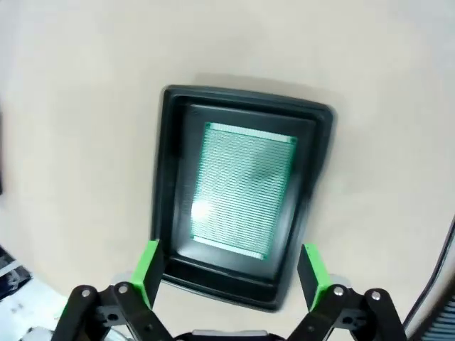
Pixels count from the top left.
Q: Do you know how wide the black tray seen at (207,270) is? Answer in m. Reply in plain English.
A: The width across the black tray seen at (207,270) works out to 0.131 m.
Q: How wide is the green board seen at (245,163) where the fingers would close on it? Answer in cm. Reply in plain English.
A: A grasp on the green board seen at (245,163) requires a jaw opening of about 8.1 cm.
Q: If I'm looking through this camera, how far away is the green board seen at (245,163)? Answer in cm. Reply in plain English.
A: Looking through the camera, the green board seen at (245,163) is about 22.4 cm away.
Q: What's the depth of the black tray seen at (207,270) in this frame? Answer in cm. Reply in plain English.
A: The black tray seen at (207,270) appears at a camera distance of 25.3 cm.
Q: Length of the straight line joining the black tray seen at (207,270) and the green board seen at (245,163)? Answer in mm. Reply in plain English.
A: distance from the black tray seen at (207,270) to the green board seen at (245,163) is roughly 119 mm
